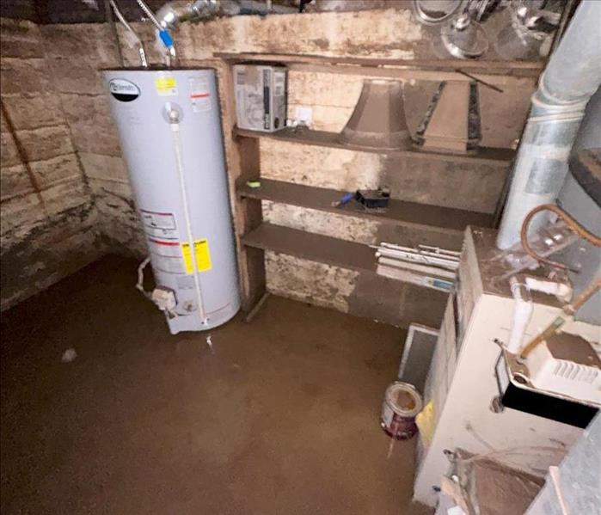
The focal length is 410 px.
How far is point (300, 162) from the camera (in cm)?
229.9
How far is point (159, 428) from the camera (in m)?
1.964
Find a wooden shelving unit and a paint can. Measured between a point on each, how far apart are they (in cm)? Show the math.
Wooden shelving unit: pixel (403, 68), depth: about 185.5 cm
Paint can: pixel (401, 410), depth: about 180.8 cm
Difference in the image plane: about 152.9 cm
Depth difference = 185.5 - 180.8 = 4.7 cm
Total distance = sqrt(difference in the image plane^2 + depth difference^2) = sqrt(152.9^2 + 4.7^2) = 153.0 cm
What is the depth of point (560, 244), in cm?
122.8
